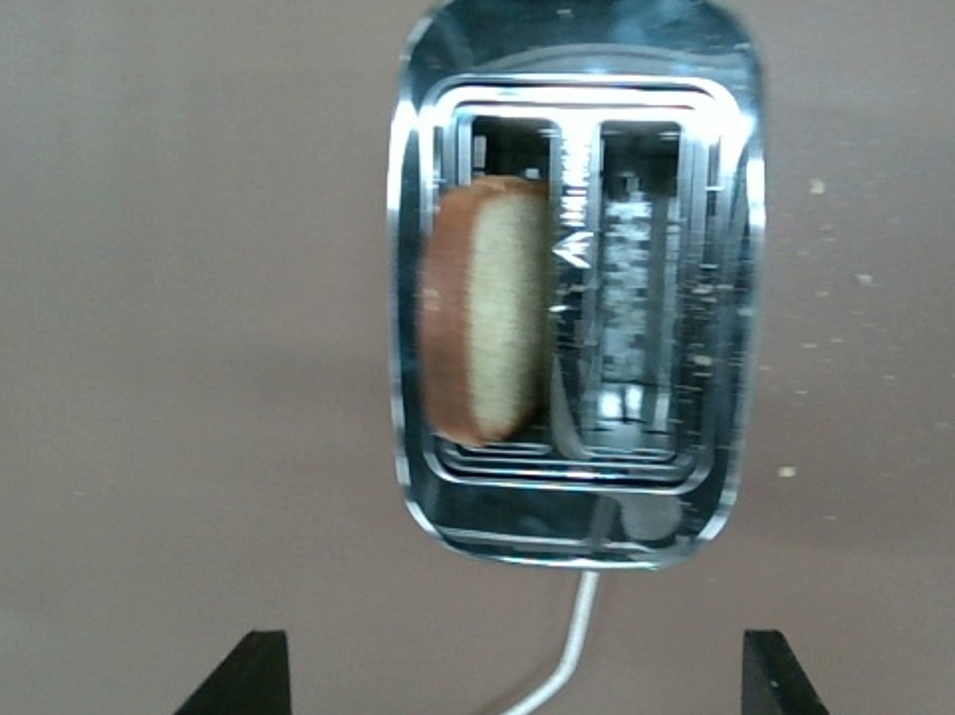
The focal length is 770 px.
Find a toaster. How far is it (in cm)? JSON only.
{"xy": [719, 269], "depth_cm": 31.1}
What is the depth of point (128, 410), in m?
0.526
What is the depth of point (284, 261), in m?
0.502
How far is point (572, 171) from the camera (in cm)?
30.8
